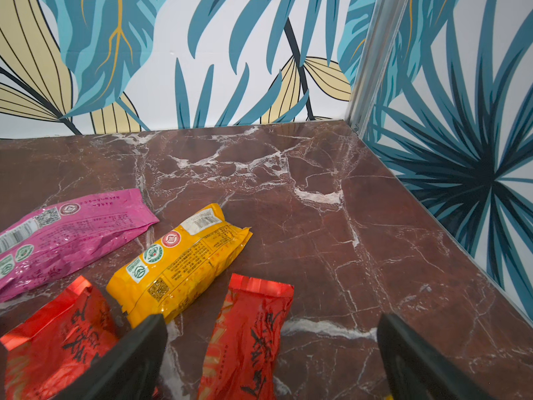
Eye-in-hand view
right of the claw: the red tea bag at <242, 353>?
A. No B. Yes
A
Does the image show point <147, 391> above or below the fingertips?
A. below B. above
A
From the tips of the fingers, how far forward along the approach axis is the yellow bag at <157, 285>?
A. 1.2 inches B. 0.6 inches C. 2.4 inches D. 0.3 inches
C
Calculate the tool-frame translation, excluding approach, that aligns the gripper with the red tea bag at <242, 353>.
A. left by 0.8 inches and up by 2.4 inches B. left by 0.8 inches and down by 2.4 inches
B
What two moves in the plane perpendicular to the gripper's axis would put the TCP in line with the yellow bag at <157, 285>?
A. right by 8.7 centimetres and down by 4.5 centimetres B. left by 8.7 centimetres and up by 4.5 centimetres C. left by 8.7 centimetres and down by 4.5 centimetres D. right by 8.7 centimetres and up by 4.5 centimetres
C
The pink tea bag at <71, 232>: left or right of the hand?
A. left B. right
A
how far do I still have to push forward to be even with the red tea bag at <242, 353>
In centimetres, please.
2.5 centimetres
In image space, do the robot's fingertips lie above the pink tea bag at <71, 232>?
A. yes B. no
B
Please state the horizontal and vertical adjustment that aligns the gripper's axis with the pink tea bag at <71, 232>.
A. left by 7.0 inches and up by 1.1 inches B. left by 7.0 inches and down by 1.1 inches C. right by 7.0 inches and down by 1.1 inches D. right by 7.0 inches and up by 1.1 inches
B
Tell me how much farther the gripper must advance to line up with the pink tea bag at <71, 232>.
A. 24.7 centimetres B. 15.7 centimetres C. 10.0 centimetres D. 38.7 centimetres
C
